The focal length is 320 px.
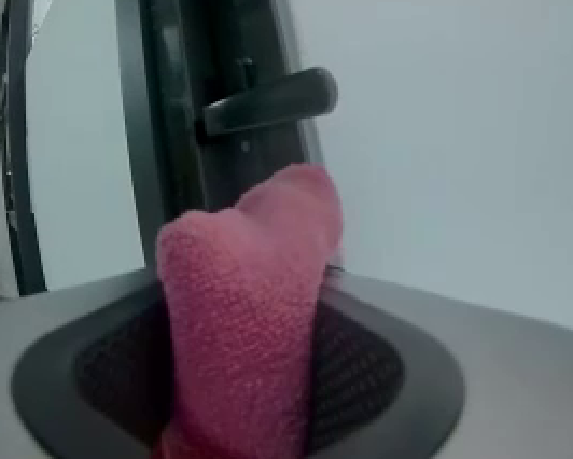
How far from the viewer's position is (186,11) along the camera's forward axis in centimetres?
23.9

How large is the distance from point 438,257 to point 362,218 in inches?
2.40

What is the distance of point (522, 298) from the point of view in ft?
0.673

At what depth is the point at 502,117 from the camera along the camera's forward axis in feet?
0.585

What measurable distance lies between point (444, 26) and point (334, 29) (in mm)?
84

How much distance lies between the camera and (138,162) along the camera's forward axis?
0.302m

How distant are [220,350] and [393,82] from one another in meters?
0.201

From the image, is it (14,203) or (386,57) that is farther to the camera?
(14,203)

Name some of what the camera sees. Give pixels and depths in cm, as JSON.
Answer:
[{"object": "cloth", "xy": [246, 313], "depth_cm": 8.5}]

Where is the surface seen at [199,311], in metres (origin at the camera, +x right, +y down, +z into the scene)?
(-0.021, 0.021, 0.085)

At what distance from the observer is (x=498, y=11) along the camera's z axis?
0.507ft

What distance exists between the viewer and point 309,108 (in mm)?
155

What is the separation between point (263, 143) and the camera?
255 millimetres

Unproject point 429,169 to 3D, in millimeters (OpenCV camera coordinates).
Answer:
(98, -36, 217)

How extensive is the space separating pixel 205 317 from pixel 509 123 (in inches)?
7.79

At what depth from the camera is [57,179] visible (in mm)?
932

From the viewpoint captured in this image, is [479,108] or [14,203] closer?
[479,108]

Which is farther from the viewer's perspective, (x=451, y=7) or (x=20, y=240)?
(x=20, y=240)
